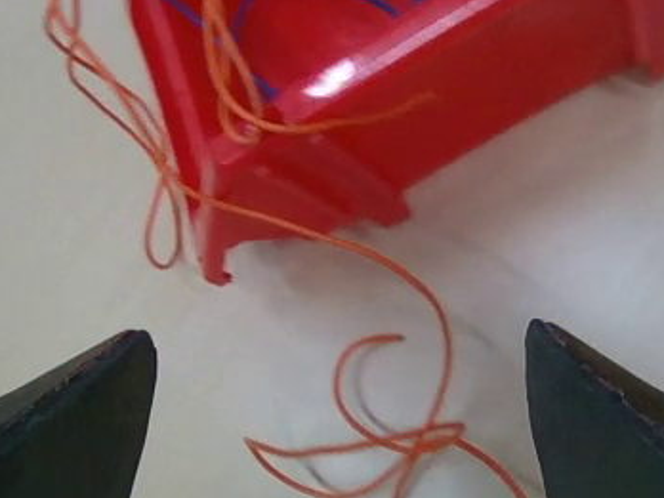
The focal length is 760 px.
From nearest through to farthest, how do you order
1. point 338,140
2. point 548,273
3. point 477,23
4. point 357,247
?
point 477,23 < point 338,140 < point 548,273 < point 357,247

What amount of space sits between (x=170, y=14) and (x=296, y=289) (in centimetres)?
9.7

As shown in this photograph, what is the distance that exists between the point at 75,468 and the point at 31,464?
0.047 ft

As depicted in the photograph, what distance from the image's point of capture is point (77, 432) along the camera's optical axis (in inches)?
4.34

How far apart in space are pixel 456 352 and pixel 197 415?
0.10 m

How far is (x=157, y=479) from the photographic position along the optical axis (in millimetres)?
260

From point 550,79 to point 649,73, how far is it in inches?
1.22

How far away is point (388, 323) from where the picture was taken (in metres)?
0.23

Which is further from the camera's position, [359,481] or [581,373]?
[359,481]

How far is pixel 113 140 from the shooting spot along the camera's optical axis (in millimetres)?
308

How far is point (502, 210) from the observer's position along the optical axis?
0.22 m

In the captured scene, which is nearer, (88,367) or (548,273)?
(88,367)

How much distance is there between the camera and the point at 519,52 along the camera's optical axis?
0.595 ft

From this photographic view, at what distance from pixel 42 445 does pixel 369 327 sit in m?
0.14

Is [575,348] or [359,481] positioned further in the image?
[359,481]

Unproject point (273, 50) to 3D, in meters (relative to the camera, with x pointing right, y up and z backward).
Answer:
(-0.021, 0.072, -0.274)

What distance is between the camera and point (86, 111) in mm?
319

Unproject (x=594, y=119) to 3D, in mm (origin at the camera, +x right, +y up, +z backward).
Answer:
(76, 38, -216)

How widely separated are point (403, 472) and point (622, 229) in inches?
3.68

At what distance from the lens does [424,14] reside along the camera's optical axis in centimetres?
16.2

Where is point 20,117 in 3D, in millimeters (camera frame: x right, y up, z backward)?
(-138, 59, -339)

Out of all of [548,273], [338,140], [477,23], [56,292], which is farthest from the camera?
[56,292]

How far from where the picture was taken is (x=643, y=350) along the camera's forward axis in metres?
0.20
